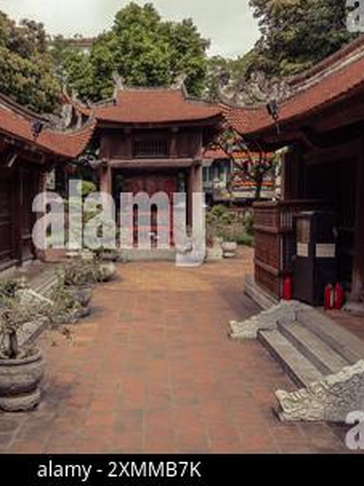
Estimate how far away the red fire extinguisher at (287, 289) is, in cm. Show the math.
Edge pixels: (287, 276), (286, 300)
Actual size: about 39.9 cm
Size in the image = sqrt((287 - 286)^2 + (300 - 276)^2) = 24 px
Focal length: about 500 px
Depth = focal length * actual size / size in the image = 500 * 39.9 / 24 = 831.2 cm
